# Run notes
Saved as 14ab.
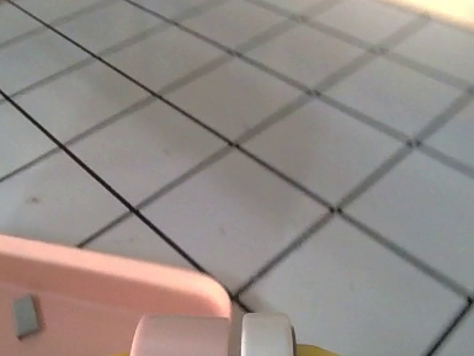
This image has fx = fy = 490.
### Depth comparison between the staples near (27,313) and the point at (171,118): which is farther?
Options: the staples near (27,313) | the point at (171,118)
the point at (171,118)

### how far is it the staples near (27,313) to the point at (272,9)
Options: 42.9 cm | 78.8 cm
42.9 cm

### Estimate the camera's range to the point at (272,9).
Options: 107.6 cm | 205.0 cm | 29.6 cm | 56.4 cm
56.4 cm

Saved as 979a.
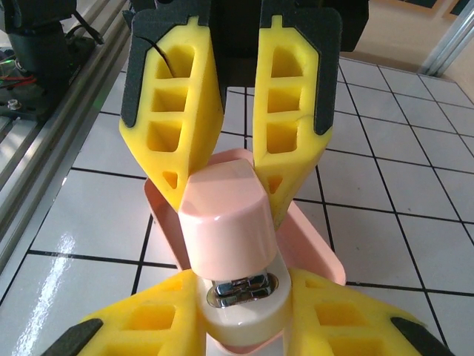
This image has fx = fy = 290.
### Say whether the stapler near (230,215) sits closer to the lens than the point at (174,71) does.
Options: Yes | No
Yes

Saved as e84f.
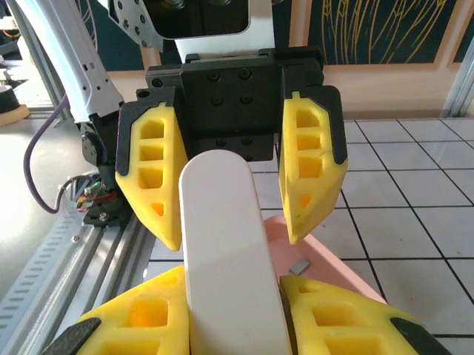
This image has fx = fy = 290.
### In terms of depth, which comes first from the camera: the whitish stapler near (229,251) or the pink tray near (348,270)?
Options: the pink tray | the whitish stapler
the whitish stapler

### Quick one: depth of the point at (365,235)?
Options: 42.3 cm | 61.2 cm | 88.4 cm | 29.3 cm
42.3 cm

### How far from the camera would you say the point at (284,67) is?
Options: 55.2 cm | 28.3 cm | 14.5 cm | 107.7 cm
14.5 cm

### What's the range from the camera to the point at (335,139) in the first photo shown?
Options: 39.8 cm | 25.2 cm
39.8 cm

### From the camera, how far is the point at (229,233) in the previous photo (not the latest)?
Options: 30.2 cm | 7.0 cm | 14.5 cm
7.0 cm

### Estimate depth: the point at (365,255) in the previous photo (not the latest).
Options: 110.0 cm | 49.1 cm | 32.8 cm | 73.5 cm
32.8 cm

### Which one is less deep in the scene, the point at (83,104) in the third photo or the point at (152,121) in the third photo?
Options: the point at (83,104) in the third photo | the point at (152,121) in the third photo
the point at (152,121) in the third photo

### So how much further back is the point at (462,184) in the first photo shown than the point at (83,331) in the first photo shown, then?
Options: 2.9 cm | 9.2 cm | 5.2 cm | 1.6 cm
9.2 cm

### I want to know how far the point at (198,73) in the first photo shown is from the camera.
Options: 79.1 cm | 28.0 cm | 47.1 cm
47.1 cm

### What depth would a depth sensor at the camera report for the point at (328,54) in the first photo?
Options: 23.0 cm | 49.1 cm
49.1 cm

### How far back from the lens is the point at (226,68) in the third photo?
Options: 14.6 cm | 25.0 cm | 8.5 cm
14.6 cm

